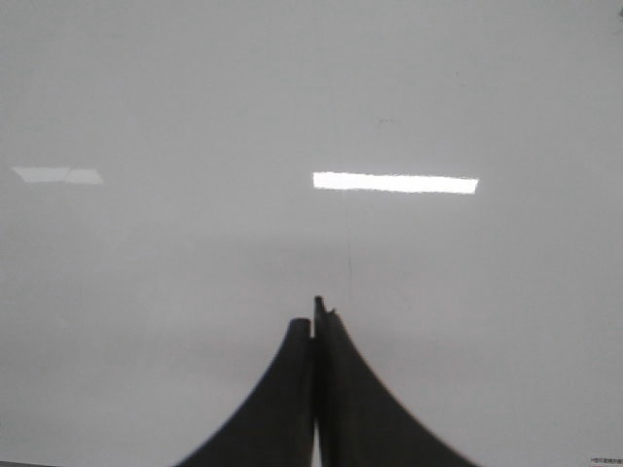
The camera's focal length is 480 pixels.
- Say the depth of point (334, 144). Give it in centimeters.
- Somewhere near 31.6 cm.
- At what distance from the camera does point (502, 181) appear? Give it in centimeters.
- I'd say 30.6 cm.
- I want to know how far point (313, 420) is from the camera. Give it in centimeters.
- Close to 9.0 cm.
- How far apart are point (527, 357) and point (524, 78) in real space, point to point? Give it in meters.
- approx 0.177 m
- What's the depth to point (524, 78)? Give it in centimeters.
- I'd say 30.3 cm.
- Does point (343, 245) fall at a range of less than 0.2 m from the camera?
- no
